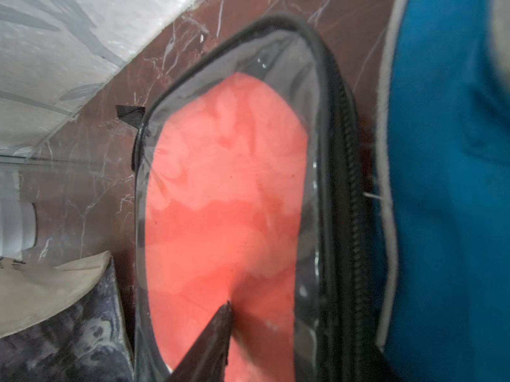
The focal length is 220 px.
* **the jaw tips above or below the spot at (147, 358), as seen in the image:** above
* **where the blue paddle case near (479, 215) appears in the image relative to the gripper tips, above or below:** above
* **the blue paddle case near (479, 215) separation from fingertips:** 0.083m
